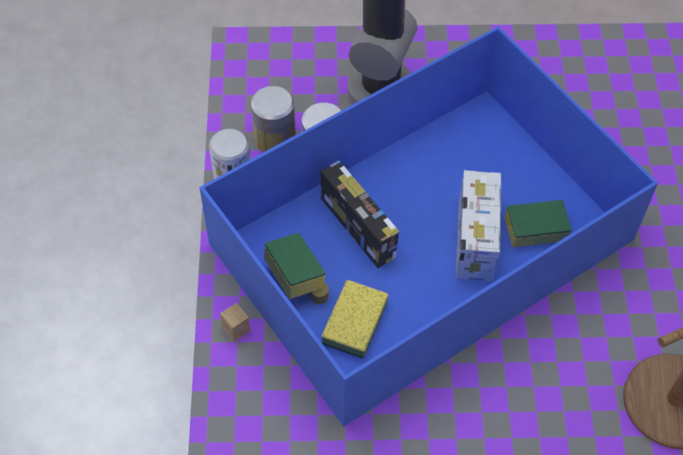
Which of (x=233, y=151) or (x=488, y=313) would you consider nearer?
(x=488, y=313)

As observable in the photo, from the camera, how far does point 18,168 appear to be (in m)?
2.862

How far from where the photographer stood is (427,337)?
5.499ft

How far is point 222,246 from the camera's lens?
72.64 inches

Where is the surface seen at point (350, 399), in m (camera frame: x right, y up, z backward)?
(0.013, -0.254, -1.676)

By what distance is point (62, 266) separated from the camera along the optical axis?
2709 millimetres

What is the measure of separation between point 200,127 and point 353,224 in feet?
3.742

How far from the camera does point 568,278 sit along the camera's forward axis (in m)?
1.870

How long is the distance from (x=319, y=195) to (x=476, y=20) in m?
1.345

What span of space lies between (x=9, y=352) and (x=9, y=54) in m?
0.903

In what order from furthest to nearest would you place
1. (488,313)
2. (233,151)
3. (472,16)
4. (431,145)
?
(472,16)
(431,145)
(233,151)
(488,313)

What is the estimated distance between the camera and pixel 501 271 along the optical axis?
1893 mm

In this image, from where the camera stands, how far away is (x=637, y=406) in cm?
175.3

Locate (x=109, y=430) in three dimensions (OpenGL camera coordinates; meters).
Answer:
(-0.506, -0.444, -2.487)

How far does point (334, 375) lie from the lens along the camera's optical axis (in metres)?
1.637

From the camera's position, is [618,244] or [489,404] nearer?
[489,404]

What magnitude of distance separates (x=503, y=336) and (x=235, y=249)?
17.83 inches
